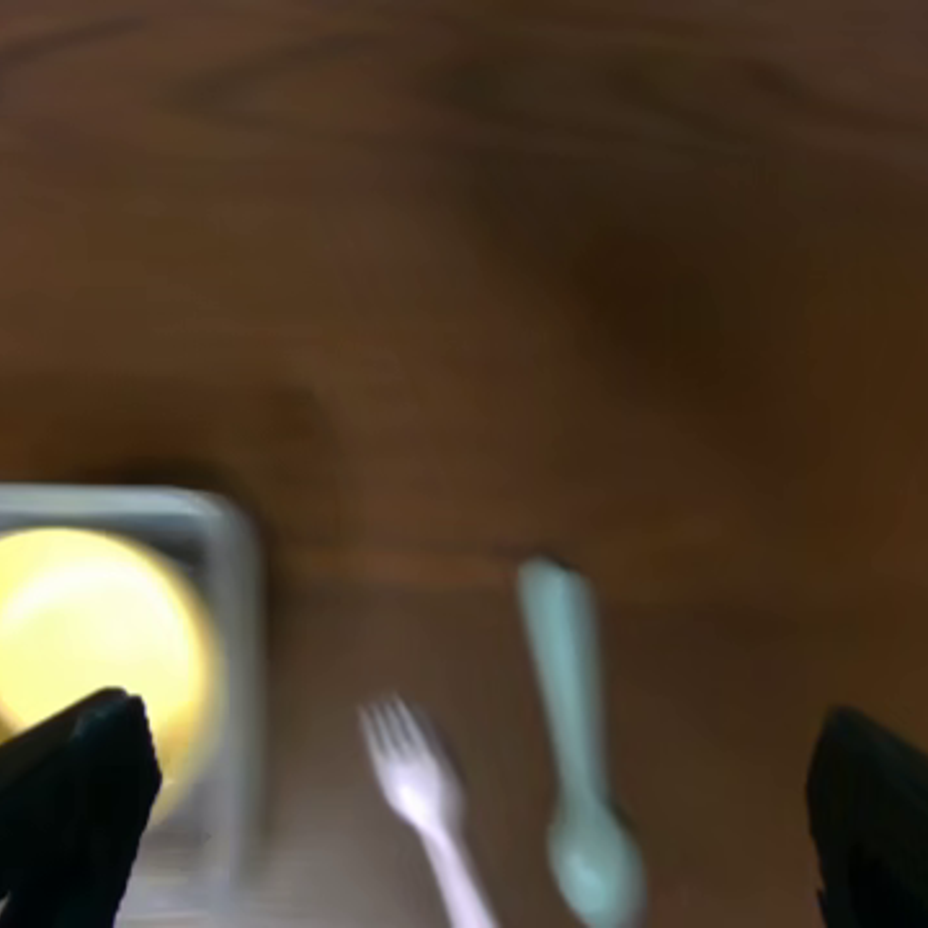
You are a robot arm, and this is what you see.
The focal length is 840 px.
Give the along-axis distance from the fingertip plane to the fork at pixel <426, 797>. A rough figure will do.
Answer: 0.20 meters
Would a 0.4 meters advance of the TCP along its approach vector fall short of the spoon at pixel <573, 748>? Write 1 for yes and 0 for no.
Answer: 0
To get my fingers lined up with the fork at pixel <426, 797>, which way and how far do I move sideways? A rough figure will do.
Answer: 0.02 meters to the left
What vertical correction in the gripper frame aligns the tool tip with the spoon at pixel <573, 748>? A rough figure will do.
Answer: 0.21 meters down
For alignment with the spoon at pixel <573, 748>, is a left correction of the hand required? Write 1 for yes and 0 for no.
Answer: 0
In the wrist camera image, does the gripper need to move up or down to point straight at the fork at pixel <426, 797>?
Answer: down
